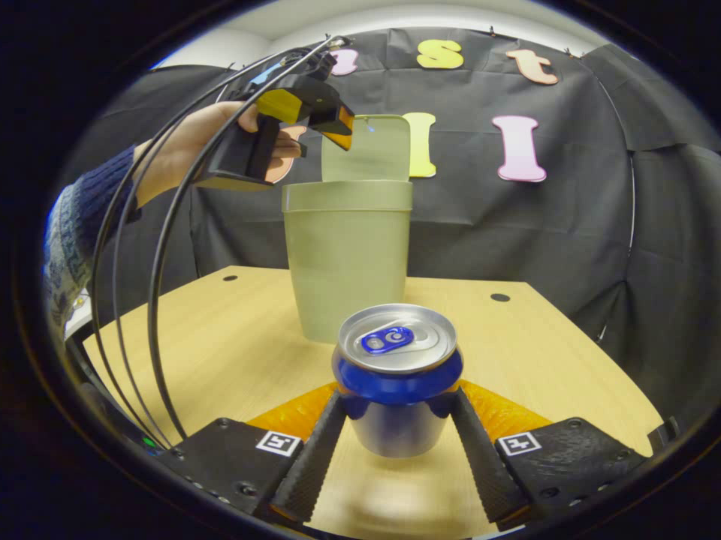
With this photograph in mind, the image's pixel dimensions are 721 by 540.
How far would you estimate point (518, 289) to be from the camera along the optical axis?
60.0cm

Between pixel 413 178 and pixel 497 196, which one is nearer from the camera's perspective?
pixel 497 196

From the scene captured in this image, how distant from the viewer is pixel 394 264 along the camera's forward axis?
1.144 ft

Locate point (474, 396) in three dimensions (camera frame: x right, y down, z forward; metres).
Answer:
(0.058, 0.078, 0.101)

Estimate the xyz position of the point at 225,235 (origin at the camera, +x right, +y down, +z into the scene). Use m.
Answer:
(-0.607, -0.176, 0.932)

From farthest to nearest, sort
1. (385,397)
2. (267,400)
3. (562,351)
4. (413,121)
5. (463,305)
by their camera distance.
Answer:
(413,121) → (463,305) → (562,351) → (267,400) → (385,397)

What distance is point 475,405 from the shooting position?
92 millimetres

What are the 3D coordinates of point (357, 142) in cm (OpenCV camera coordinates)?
(-1.8, -30.9, 44.8)

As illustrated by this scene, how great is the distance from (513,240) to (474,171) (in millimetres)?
287

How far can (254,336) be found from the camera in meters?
0.420

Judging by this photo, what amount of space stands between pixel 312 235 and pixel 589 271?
868 mm

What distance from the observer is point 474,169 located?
642mm

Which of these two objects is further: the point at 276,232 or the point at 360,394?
the point at 276,232

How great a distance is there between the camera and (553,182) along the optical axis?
52.9cm

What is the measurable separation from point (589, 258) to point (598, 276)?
9.1cm

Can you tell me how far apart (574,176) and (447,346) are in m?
0.852

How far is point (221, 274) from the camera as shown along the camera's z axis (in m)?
0.843

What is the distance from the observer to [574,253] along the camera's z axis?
557 millimetres

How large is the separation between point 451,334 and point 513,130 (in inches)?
32.98

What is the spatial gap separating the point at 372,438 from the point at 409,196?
31.9cm

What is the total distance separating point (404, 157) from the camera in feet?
1.450

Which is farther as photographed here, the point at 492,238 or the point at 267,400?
the point at 492,238

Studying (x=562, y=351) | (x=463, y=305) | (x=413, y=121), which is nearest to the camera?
(x=562, y=351)
